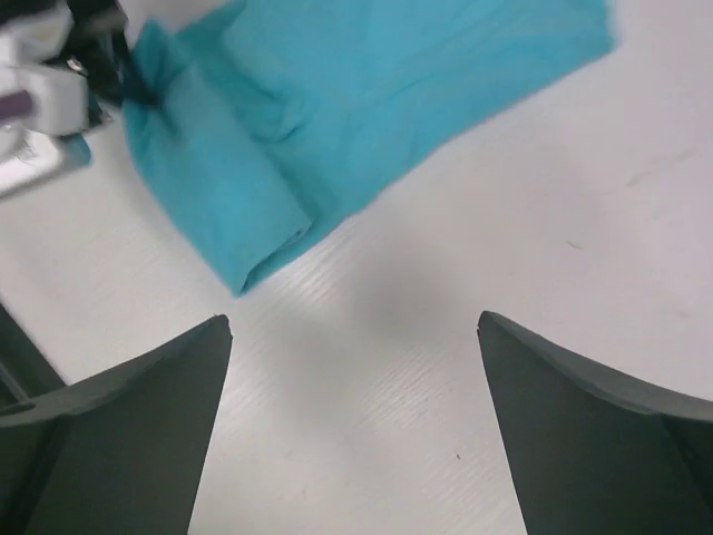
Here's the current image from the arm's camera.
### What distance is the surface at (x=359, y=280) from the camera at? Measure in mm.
307 millimeters

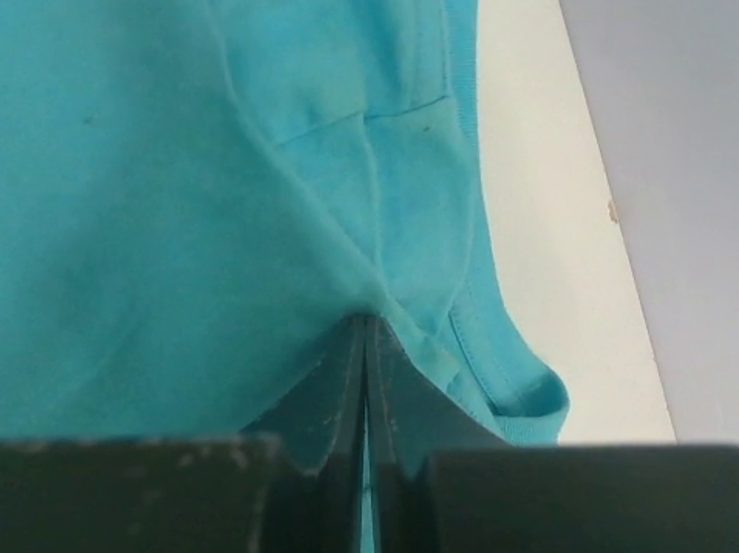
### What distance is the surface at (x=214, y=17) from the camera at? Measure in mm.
113 millimeters

